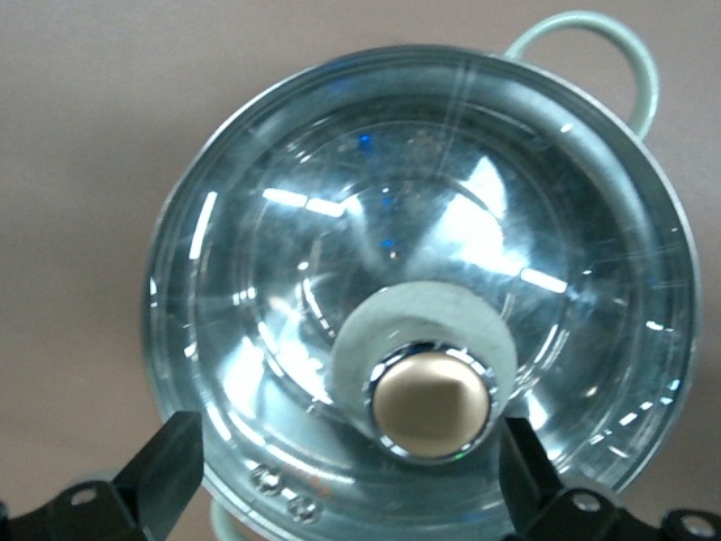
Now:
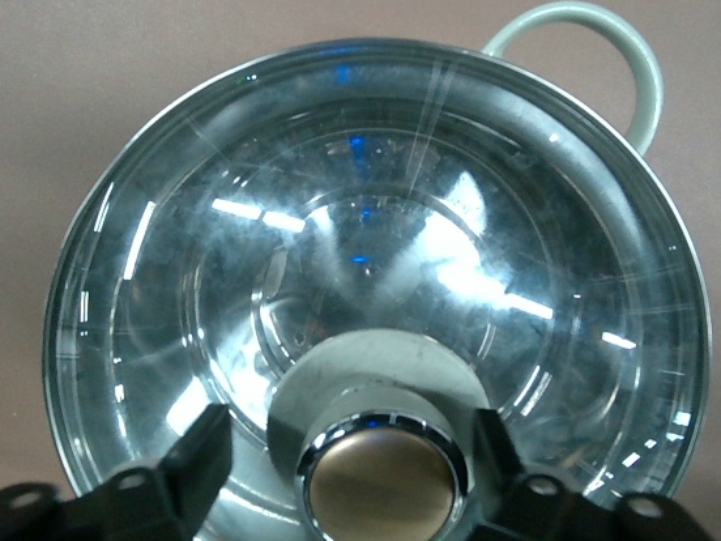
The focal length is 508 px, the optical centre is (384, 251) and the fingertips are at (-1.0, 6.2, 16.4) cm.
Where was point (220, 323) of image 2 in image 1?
[270, 296]
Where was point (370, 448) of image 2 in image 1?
[420, 370]
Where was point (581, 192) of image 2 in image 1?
[589, 172]
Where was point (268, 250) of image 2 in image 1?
[311, 232]
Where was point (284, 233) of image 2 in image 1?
[325, 217]
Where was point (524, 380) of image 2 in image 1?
[540, 339]
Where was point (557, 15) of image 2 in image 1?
[567, 23]
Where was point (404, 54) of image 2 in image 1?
[434, 57]
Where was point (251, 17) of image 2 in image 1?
[293, 24]
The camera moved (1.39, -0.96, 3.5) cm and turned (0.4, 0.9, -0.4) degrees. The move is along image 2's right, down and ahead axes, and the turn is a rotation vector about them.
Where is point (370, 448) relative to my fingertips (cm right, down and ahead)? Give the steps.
Same point in image 1: (420, 370)
Lens distortion: small
Without the rotation = (420, 370) rotated by (-0.4, -0.9, 0.4) degrees = (411, 374)
Parallax in y = 374 − 448 = -74 px
Pixels from centre = 374 − 251 = 123 px
Depth = (focal length × move down − pixels from centre × move ahead) ÷ parallax = (508 × (-0.96) − 123 × 3.5) ÷ (-74) = (-487.68 − 430.5) ÷ (-74) = -918.18 ÷ (-74) = 12.4 cm
Right of the camera = (x − centre x) × depth ÷ focal length = (370 − 384) × 12.4 ÷ 508 = -0.3 cm
Down from the camera = (y − centre y) × depth ÷ focal length = (448 − 251) × 12.4 ÷ 508 = 4.8 cm
From the fingertips = (right, down, depth) − fingertips = (-0.3, 4.8, 12.4) − (-1.0, 6.2, 16.4) = (0.7, -1.4, -4.0) cm
Would closing now pinch that exact spot? maybe
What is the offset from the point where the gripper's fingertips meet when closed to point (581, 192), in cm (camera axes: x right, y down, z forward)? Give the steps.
Same point in image 1: (589, 172)
Lens distortion: small, but the shift is too small to rely on once the turn is undone
Estimated depth ≈ 18.1 cm
Right of the camera = (x − centre x) × depth ÷ focal length = (581 − 384) × 18.1 ÷ 508 = 7.0 cm
Down from the camera = (y − centre y) × depth ÷ focal length = (192 − 251) × 18.1 ÷ 508 = -2.1 cm
From the fingertips = (right, down, depth) − fingertips = (7.0, -2.1, 18.1) − (-1.0, 6.2, 16.4) = (8.0, -8.3, 1.7) cm
Would closing now pinch that exact spot? no
